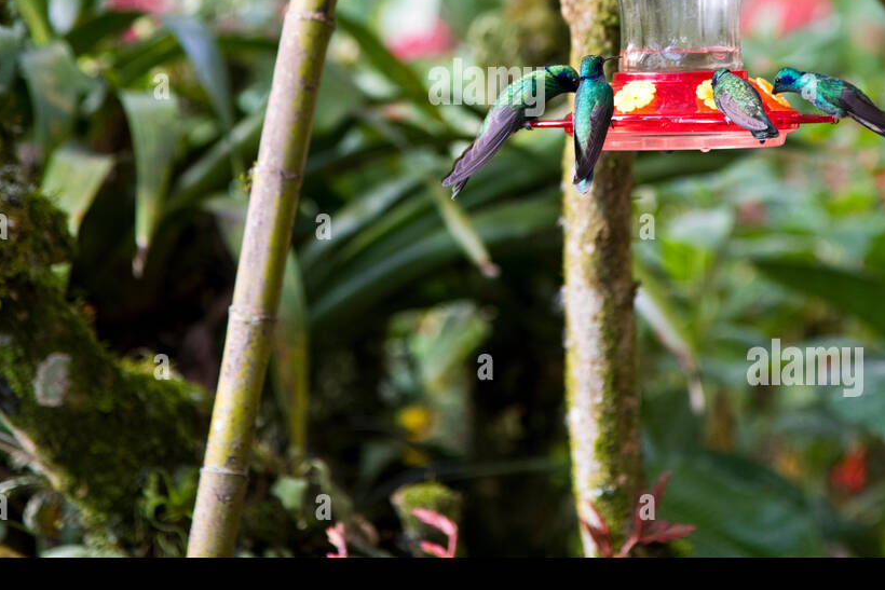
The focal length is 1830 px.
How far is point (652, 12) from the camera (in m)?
1.20
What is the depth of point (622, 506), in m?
1.28
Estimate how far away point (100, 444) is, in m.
1.34
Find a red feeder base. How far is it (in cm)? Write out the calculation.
Location: (683, 118)
Endpoints: (532, 121), (835, 121)
Size in pixels = 835 - 532 = 303 px
True size ≈ 17.8 cm
Depth = focal length * true size / size in pixels = 1830 * 17.8 / 303 = 107.5 cm
